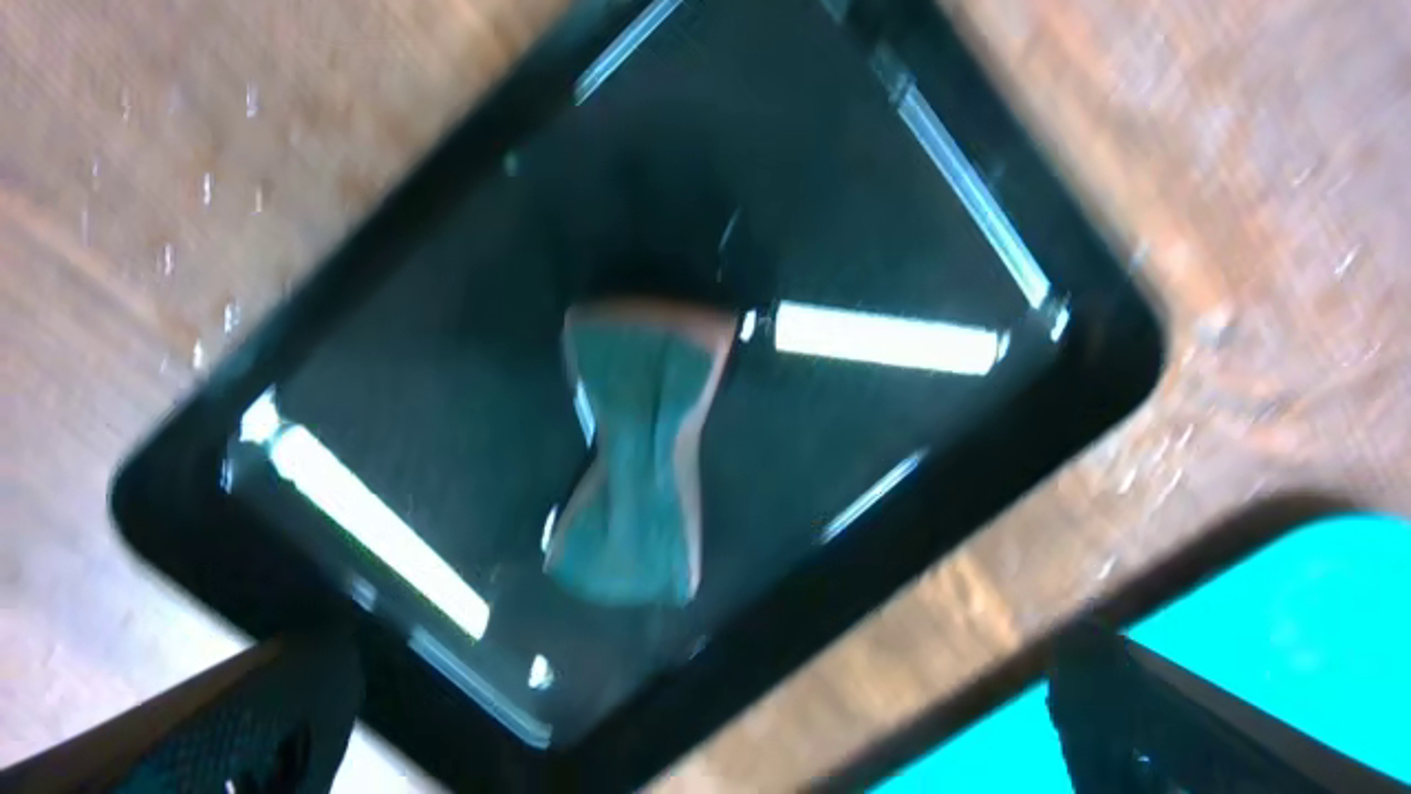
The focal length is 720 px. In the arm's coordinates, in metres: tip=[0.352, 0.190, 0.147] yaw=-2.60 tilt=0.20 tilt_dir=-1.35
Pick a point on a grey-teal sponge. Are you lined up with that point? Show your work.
Grey-teal sponge: pixel (636, 451)
Where the gripper would land: (679, 405)
Gap right in the image ≈ -0.013 m
Gap up in the image ≈ -0.013 m
Image right, in the arm's axes = (cos(yaw), sin(yaw)) = (cos(-2.60), sin(-2.60)) = (-0.857, -0.516)
Image up, in the arm's axes = (-sin(yaw), cos(yaw)) = (0.516, -0.857)
Move = gap right · image right + gap up · image up = -0.013 · (-0.857, -0.516) + (-0.013) · (0.516, -0.857) = (0.004, 0.018) m
New position = tip + move = (0.352, 0.190) + (0.004, 0.018) = (0.356, 0.208) m
Distance to move = √(0.004² + 0.018²) = 0.018 m
Lined up (within 0.02 m)? 0.018 < 0.02, so yes
